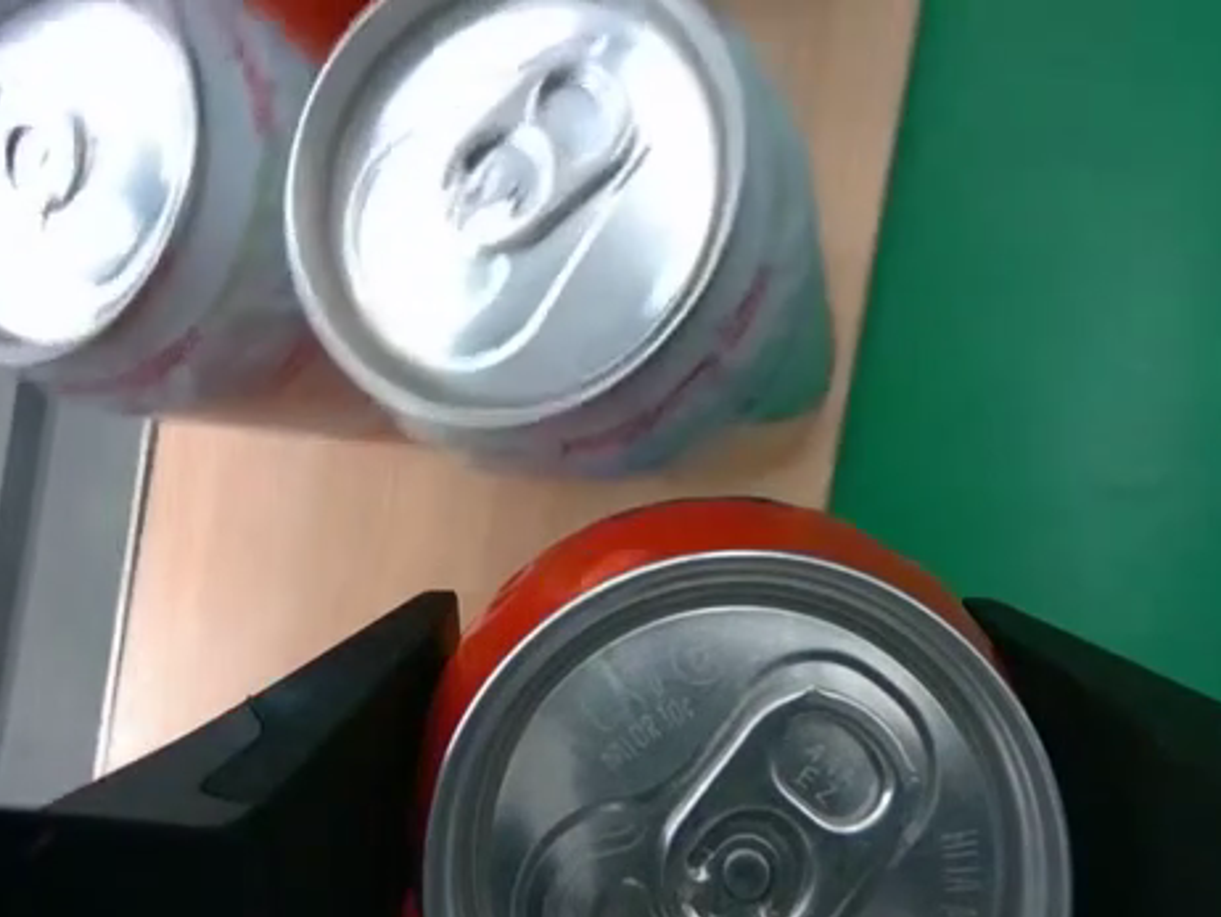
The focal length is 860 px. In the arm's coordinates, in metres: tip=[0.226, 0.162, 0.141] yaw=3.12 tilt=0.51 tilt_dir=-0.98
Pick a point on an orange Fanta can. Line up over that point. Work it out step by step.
Orange Fanta can: pixel (743, 767)
Spot straight below the gripper: (710, 632)
Gap right in the picture ≈ 0.010 m
Gap up in the picture ≈ -0.009 m
Picture right, in the arm's axes = (cos(yaw), sin(yaw)) = (cos(3.12), sin(3.12)) = (-1.000, 0.022)
Picture up, in the arm's axes = (-sin(yaw), cos(yaw)) = (-0.022, -1.000)
Move = gap right × picture right + gap up × picture up = 0.010 × (-1.000, 0.022) + (-0.009) × (-0.022, -1.000) = (-0.010, 0.009) m
Goal = tip + move = (0.226, 0.162) + (-0.010, 0.009) = (0.216, 0.171) m
Distance to move = √((-0.010)² + 0.009²) = 0.013 m
Lined up to begin with (within 0.02 m)? 0.013 < 0.02, so yes
